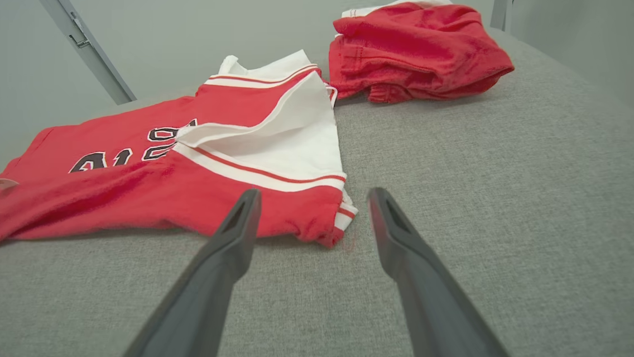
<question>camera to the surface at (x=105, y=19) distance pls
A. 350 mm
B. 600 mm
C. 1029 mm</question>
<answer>B</answer>
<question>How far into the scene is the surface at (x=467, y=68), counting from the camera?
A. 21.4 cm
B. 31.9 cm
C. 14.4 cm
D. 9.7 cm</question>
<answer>A</answer>
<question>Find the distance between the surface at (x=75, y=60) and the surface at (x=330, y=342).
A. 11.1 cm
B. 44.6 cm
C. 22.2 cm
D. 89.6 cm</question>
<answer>D</answer>
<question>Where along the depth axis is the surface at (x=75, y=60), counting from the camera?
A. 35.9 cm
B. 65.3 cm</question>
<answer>B</answer>
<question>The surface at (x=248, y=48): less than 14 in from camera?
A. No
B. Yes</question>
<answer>A</answer>
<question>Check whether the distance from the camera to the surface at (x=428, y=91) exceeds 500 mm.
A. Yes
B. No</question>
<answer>B</answer>
